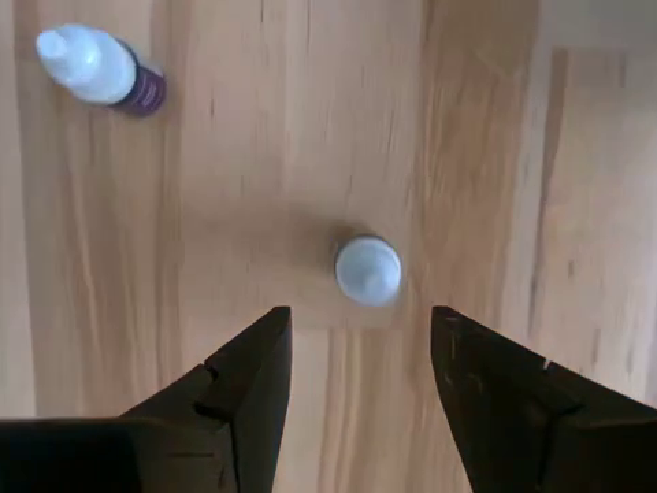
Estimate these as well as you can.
Query: Please compare the food coloring bottle near <367, 270> and the surface at <4, 196> and say which is nearer to the camera. Use a full sentence.
Result: Of the food coloring bottle near <367, 270> and the surface at <4, 196>, the one in front from the camera's view is the food coloring bottle near <367, 270>.
Query: Give me the range from the camera to the surface at <284, 364>. Use a full sentence.
Result: The distance from the camera to the surface at <284, 364> comes out to 92 mm.
Query: Can you tell if the surface at <445, 67> is more than 300 mm away from the camera? Reply YES or NO.
Result: NO
Query: Depth order question: does the surface at <74, 138> come after the surface at <201, 392> going away from the camera? Reply YES or NO.
Result: YES
